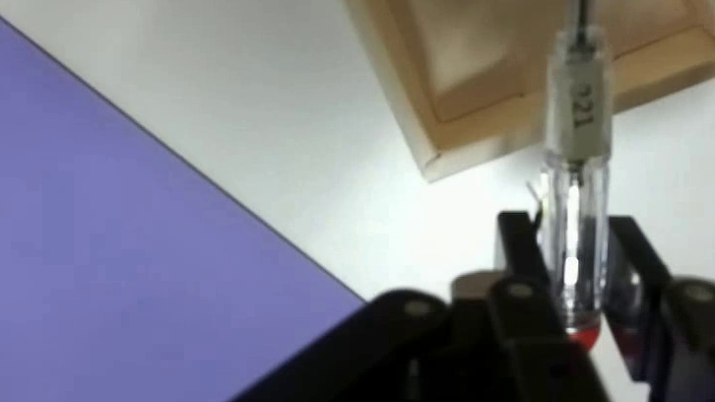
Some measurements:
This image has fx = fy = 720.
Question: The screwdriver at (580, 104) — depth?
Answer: 15.3 centimeters.

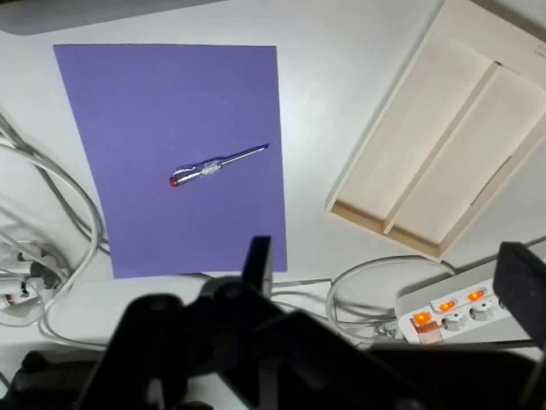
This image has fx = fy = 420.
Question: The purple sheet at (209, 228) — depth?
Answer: 61.0 centimeters.

